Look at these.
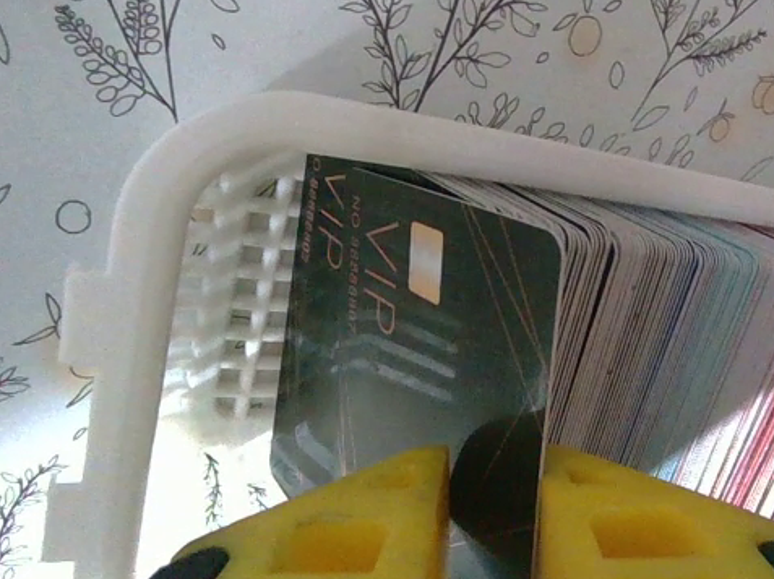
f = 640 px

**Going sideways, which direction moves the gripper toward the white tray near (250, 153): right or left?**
left

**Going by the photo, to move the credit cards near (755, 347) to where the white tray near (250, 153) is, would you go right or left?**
left

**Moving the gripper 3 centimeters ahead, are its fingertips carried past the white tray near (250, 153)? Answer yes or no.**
yes

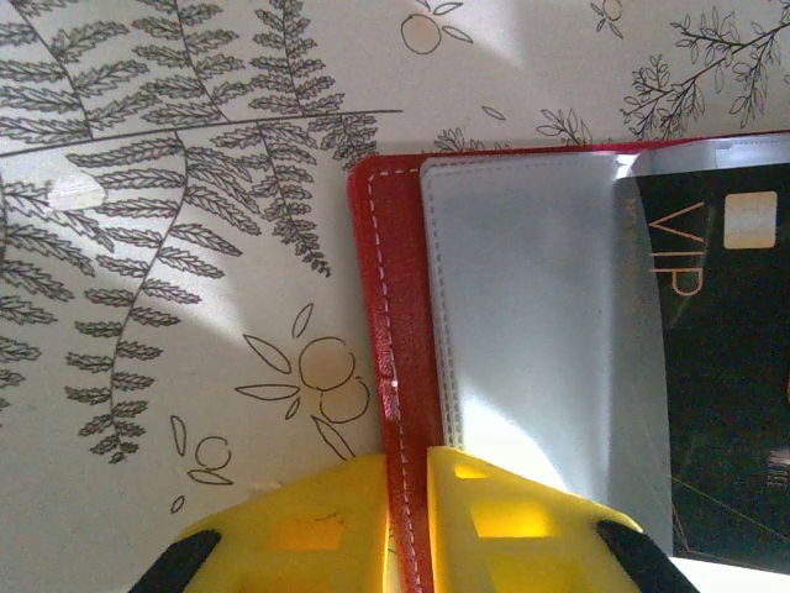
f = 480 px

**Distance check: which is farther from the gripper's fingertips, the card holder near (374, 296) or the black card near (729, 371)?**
black card

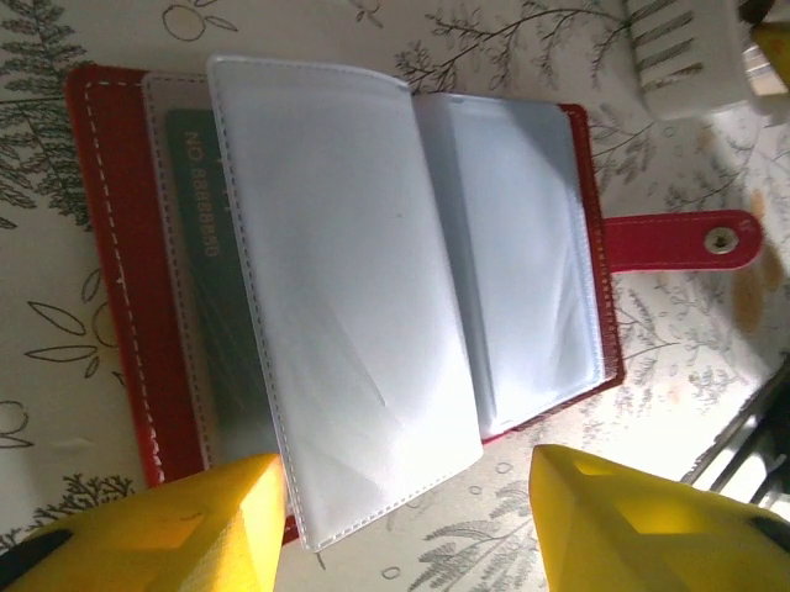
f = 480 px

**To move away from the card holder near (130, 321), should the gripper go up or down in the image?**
down

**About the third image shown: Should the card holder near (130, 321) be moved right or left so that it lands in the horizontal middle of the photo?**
right

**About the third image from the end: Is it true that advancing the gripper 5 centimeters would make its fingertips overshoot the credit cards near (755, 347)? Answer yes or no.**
yes

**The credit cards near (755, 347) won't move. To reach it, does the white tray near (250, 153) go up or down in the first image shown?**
down

